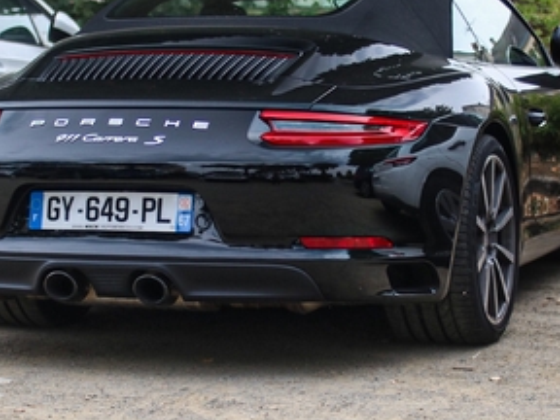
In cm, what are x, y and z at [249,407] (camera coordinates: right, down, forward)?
(-9, 60, 530)

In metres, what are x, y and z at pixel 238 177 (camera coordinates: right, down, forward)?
(-0.13, -0.10, 5.49)

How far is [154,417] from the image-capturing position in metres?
5.16

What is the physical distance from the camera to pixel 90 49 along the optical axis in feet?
20.3

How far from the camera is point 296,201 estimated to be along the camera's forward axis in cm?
549

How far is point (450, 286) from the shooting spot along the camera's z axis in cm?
594

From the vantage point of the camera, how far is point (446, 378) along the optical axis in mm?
5701

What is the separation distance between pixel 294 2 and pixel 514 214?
1.14 meters

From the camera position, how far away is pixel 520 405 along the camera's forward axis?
528cm

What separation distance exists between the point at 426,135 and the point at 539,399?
947 millimetres

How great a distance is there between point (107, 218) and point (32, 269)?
0.32m

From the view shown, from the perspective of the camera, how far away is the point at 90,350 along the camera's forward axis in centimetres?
626

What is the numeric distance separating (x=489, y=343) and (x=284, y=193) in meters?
1.17

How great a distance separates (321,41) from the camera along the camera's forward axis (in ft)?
19.8

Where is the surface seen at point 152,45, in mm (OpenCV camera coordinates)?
(-446, -576, 6062)

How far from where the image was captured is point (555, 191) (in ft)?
23.9

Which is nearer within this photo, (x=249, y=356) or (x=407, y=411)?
(x=407, y=411)

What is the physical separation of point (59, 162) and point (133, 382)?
2.50 ft

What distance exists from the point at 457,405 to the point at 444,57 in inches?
63.1

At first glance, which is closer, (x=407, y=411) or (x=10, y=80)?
(x=407, y=411)

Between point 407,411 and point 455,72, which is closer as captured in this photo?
point 407,411
